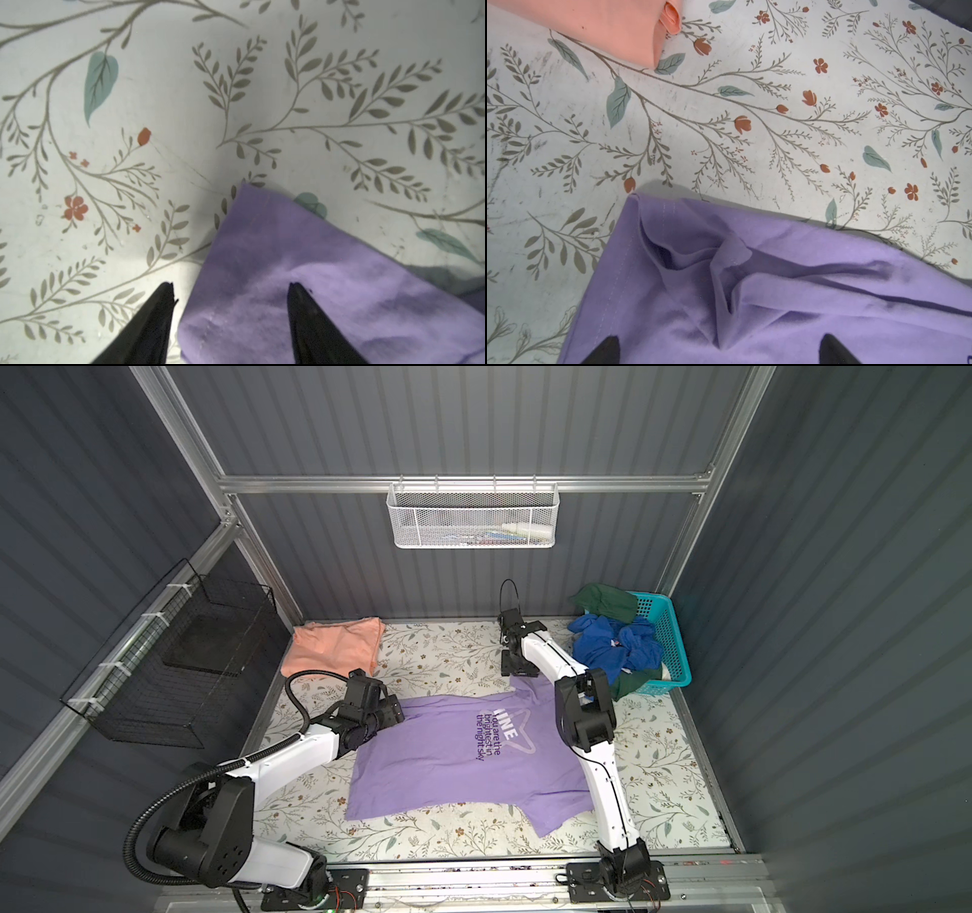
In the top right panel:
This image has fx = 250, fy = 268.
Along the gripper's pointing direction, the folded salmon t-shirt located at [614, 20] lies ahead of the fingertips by 5in.
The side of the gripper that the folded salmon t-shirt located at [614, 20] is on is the left.
